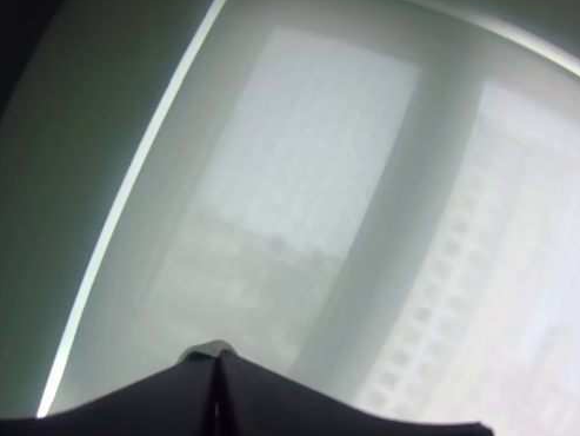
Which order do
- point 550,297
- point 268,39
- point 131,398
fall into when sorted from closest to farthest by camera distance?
point 131,398 < point 550,297 < point 268,39

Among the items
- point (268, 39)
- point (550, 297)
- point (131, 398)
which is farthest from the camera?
point (268, 39)

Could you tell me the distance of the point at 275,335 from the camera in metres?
0.716

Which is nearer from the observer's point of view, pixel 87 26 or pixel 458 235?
pixel 458 235

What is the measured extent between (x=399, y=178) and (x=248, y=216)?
28.6 centimetres

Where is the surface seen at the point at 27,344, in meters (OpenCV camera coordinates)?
(-0.651, 0.313, 0.826)

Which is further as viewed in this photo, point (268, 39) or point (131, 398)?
point (268, 39)

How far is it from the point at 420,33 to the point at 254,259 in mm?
557

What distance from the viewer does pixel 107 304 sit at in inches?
30.99

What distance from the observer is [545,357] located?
62.3 centimetres

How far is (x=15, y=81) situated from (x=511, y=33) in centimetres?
123.8

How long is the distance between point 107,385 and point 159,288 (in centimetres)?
25.7

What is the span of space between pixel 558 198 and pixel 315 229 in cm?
47.5

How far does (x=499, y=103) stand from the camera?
2.235 feet

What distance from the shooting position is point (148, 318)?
76.3cm

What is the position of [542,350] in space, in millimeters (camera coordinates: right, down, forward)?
(489, 227, 627)

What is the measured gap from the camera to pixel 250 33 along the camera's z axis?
31.57 inches

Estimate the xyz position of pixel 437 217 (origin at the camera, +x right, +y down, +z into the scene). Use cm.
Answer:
(26.4, -0.5, 69.2)

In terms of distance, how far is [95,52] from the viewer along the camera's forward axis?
2.906 ft

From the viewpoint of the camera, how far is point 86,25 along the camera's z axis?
90.4 centimetres

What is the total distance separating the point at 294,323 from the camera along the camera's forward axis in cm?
71.3

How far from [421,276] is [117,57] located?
32.61 inches
